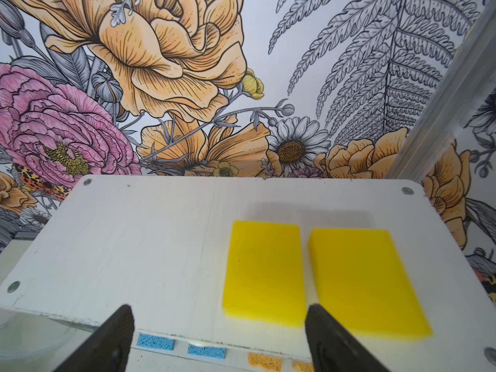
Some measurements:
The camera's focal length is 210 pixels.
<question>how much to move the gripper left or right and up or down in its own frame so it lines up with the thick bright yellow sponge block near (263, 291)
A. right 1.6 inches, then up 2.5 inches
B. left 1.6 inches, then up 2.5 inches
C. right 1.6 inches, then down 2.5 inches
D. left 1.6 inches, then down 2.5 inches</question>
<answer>C. right 1.6 inches, then down 2.5 inches</answer>
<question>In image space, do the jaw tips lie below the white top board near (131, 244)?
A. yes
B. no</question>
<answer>A. yes</answer>
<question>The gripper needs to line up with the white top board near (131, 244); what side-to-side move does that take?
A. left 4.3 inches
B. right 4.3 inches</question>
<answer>A. left 4.3 inches</answer>
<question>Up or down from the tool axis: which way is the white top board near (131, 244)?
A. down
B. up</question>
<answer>A. down</answer>
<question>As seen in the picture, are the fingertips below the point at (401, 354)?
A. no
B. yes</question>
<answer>A. no</answer>
